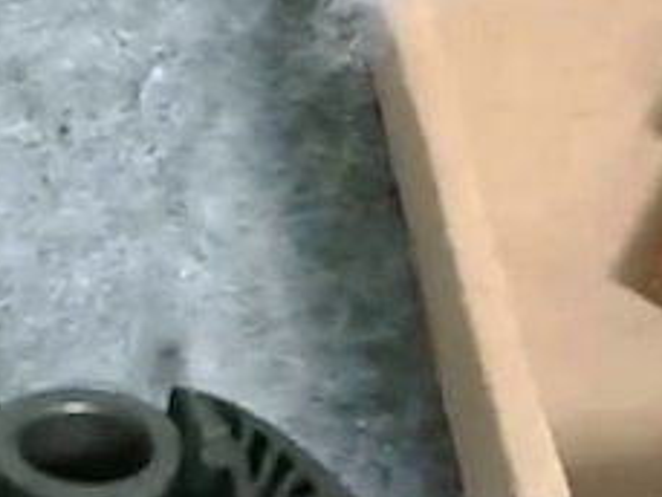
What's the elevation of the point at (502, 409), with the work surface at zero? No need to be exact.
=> About 40 millimetres
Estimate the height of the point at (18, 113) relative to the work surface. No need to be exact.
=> About 0 millimetres
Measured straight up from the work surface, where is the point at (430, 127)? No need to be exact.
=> About 40 millimetres
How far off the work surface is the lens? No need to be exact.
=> About 186 millimetres
